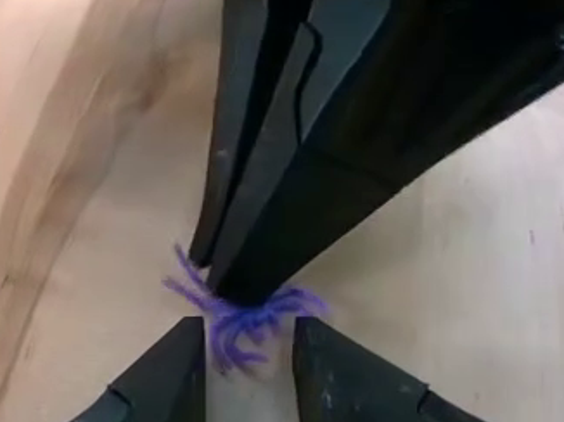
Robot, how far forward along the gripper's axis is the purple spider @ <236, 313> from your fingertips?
0.8 cm
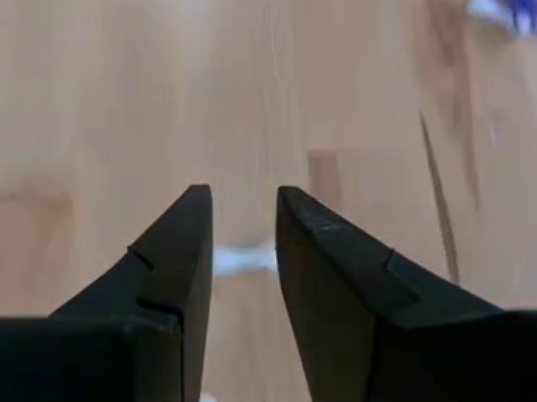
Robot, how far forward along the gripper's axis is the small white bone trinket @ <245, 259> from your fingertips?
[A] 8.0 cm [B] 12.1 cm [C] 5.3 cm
[C]
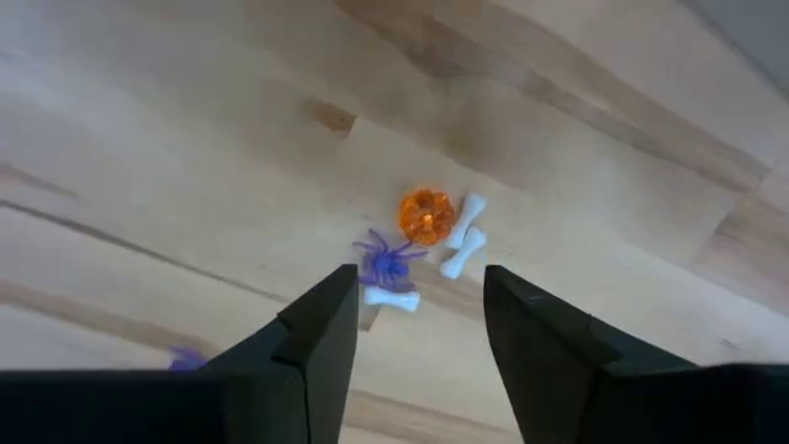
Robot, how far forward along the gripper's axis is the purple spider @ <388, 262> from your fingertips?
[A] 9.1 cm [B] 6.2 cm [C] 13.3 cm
[B]
